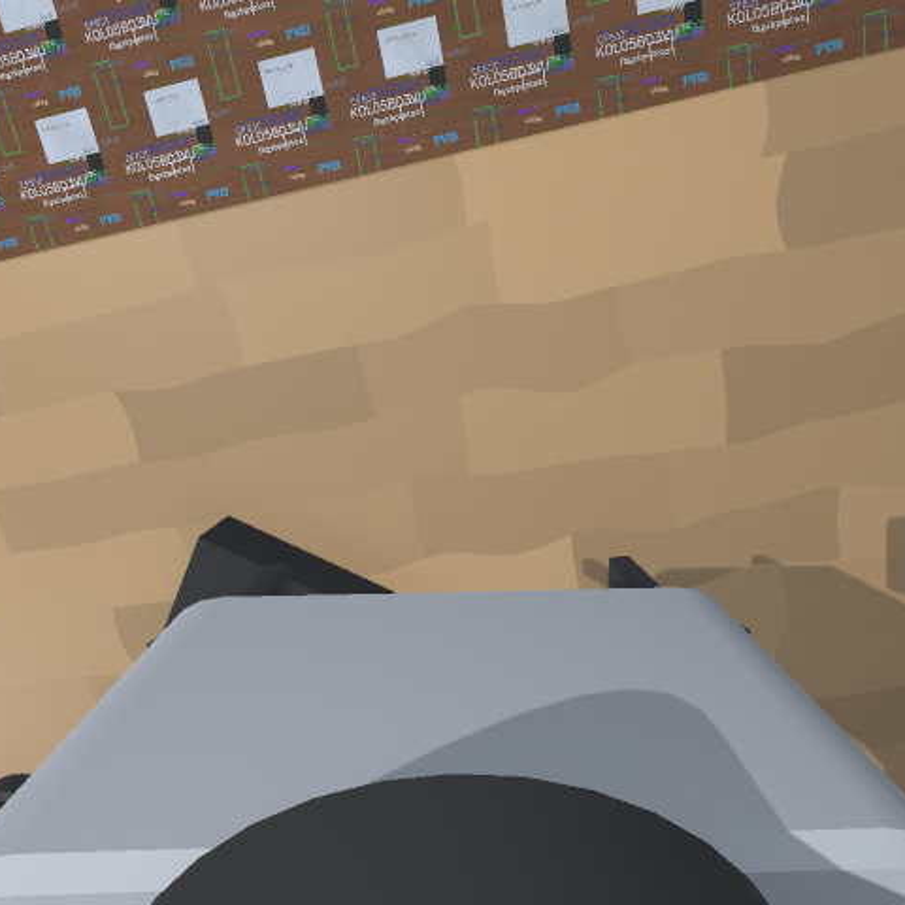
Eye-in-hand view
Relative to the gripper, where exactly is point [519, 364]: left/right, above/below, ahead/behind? Right 4.3 cm, up 5.0 cm, forward 17.6 cm.
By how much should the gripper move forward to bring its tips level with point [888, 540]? 15.8 cm.
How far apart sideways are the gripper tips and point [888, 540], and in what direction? Right 27.5 cm.
